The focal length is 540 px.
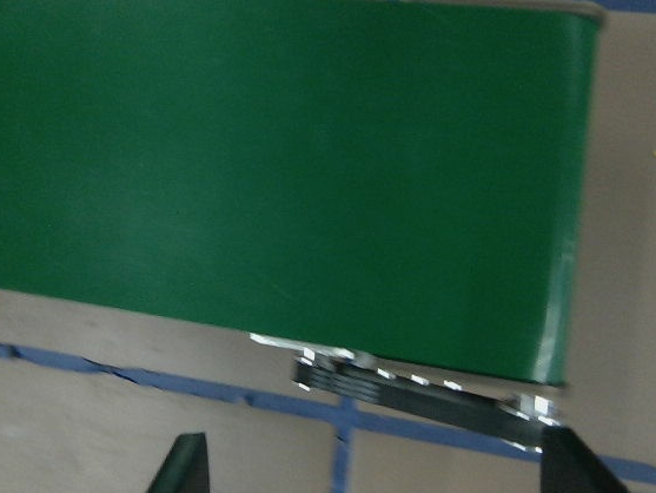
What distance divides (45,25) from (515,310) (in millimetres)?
261

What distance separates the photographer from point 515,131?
0.750 feet

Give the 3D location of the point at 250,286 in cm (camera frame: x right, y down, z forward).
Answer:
(-3.5, 1.8, 24.2)

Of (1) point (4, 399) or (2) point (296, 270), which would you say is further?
(1) point (4, 399)

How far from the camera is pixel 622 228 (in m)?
0.286

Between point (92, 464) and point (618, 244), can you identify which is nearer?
point (618, 244)

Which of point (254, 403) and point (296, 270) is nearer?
point (296, 270)

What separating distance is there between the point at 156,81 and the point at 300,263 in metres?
0.111

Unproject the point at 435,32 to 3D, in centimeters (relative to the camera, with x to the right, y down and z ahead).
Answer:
(4.6, -9.3, 23.5)

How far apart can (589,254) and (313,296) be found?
15.5 cm

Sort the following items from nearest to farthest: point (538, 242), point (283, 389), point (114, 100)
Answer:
point (538, 242)
point (114, 100)
point (283, 389)

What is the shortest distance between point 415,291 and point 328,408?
11.4cm

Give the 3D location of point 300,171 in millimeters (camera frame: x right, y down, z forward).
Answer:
(-12, -34, 244)

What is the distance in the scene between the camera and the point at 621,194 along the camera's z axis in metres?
0.286

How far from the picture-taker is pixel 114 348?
13.29 inches

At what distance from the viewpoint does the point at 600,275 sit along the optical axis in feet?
0.944

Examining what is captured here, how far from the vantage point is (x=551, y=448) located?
138 mm

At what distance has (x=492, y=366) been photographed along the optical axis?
22.8cm

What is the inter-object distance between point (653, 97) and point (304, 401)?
25.1 centimetres

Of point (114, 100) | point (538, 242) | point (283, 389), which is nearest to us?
point (538, 242)

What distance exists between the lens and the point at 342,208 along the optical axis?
24.1 centimetres

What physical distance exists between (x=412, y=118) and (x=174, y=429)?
230mm

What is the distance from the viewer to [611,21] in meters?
0.289
